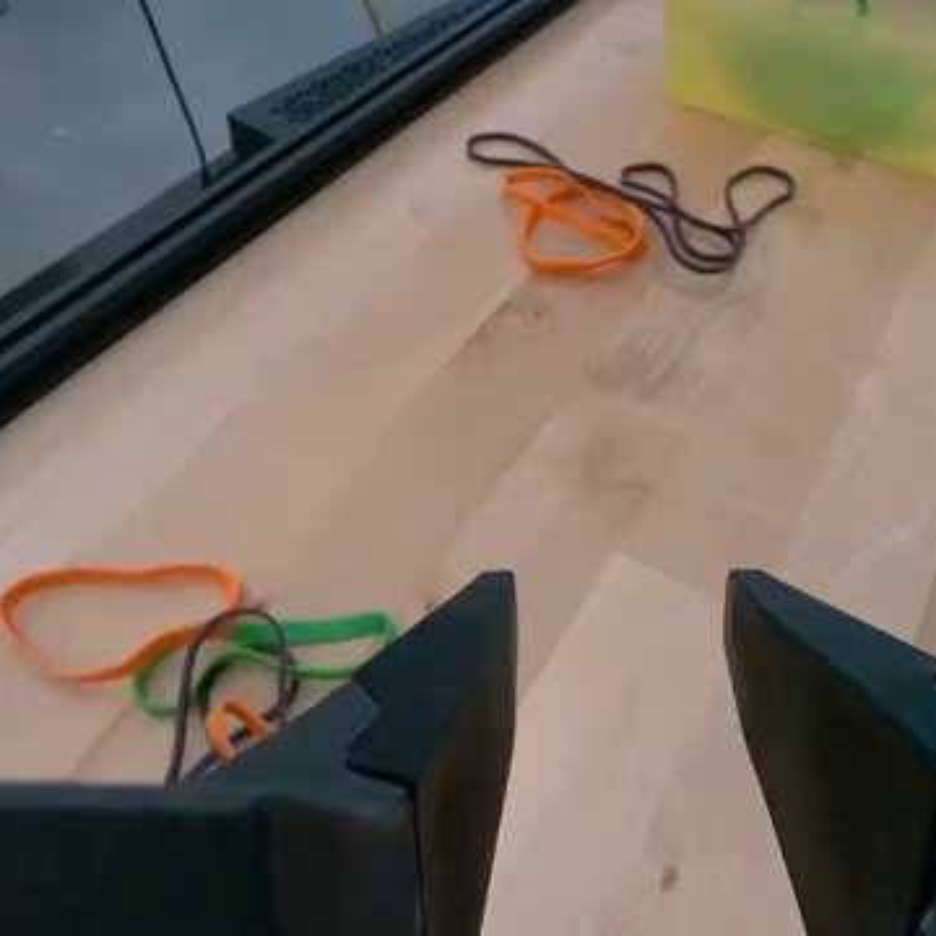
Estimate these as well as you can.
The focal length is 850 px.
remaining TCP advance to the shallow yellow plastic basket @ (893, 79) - 35 centimetres
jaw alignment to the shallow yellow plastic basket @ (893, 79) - 16 centimetres right, 10 centimetres up
